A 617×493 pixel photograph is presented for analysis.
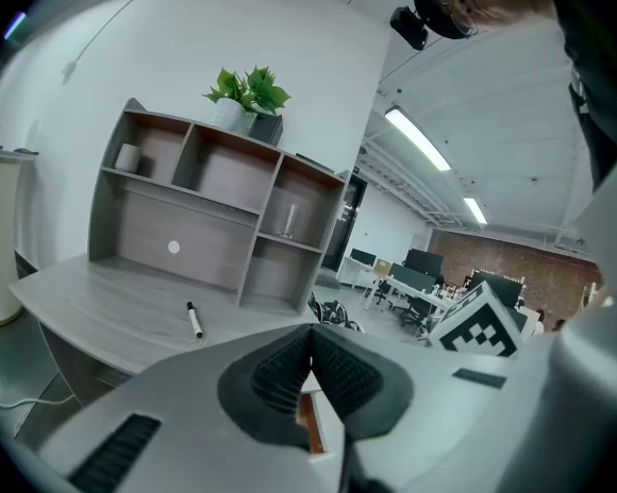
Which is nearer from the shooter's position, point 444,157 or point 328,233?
point 328,233

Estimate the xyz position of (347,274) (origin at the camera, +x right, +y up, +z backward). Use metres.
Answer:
(0.936, -0.683, -3.778)

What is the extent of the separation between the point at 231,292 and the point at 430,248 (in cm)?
575.4

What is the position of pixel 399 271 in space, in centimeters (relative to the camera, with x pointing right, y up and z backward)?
(144.6, -39.8, -233.7)

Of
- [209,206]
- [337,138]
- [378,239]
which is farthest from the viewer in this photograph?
[378,239]

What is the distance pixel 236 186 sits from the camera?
0.561 m

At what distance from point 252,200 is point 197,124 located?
325mm

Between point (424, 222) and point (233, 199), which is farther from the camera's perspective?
point (424, 222)

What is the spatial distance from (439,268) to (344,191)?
2162mm

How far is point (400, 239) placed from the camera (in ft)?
13.537

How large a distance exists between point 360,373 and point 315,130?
2.572 feet

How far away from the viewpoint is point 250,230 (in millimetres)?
607

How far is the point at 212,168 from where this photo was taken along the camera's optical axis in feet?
1.697

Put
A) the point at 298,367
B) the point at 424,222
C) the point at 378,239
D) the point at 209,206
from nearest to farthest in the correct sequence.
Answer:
the point at 298,367 < the point at 209,206 < the point at 378,239 < the point at 424,222

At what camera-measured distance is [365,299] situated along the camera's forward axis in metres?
3.361

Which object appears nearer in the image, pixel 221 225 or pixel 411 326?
pixel 221 225

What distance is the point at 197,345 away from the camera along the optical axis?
293 millimetres

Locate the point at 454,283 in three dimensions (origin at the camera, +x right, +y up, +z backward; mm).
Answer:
(4112, -1034, -3530)

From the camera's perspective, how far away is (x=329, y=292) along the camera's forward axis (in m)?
3.115

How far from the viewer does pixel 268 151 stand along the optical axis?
18.73 inches

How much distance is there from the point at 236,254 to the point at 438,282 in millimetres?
2944

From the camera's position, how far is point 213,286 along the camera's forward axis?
22.95 inches

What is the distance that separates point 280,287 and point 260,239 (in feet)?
0.761
